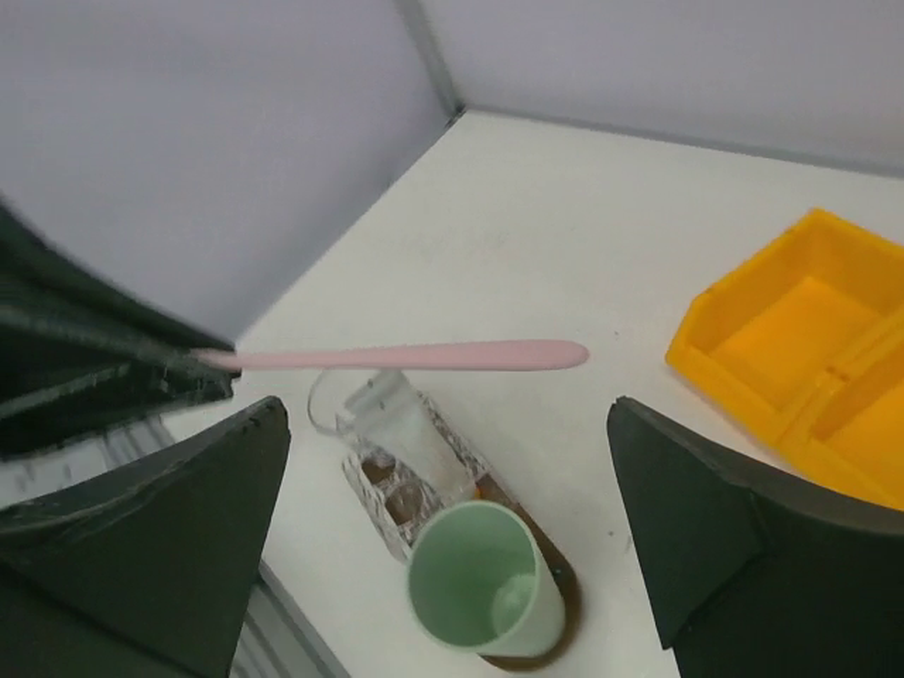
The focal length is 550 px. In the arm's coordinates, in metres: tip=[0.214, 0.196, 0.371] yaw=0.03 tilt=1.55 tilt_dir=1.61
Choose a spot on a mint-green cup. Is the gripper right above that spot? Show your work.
Mint-green cup: pixel (485, 596)
Going straight down, the gripper lands at: (632, 638)
Offset right in the picture ≈ -0.101 m
Offset up in the picture ≈ 0.029 m
Picture right, in the arm's axes = (cos(yaw), sin(yaw)) = (cos(0.03), sin(0.03)) = (1.000, 0.030)
Picture up, in the arm's axes = (-sin(yaw), cos(yaw)) = (-0.030, 1.000)
Move = offset right * picture right + offset up * picture up = -0.101 * (1.000, 0.030) + 0.029 * (-0.030, 1.000) = (-0.102, 0.026) m
New position = tip + move = (0.214, 0.196) + (-0.102, 0.026) = (0.112, 0.222) m
Length of the move = sqrt((-0.102)^2 + 0.026^2) = 0.105 m
Lined up (within 0.02 m)? 0.105 >= 0.02, so no
